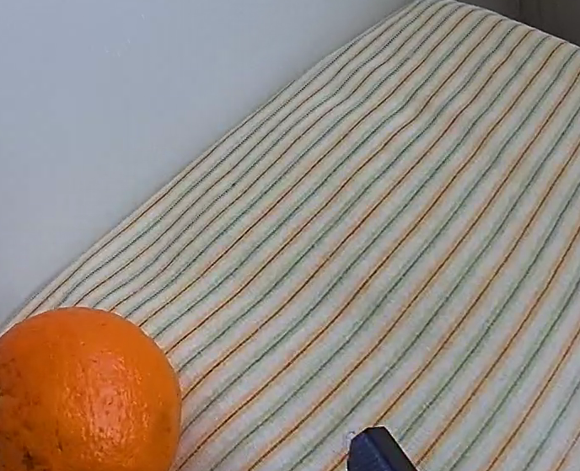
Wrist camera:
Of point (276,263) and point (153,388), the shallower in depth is point (153,388).
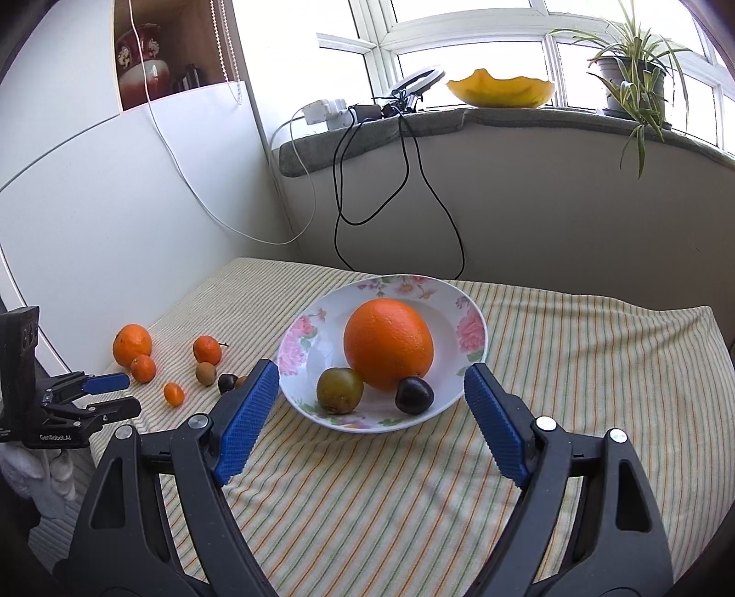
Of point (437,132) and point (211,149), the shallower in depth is point (437,132).
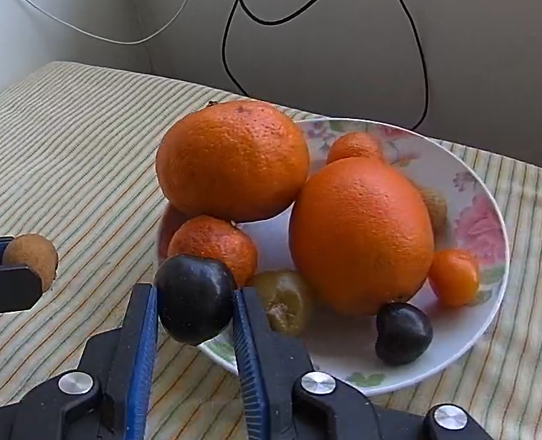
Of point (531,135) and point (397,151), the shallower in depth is point (397,151).
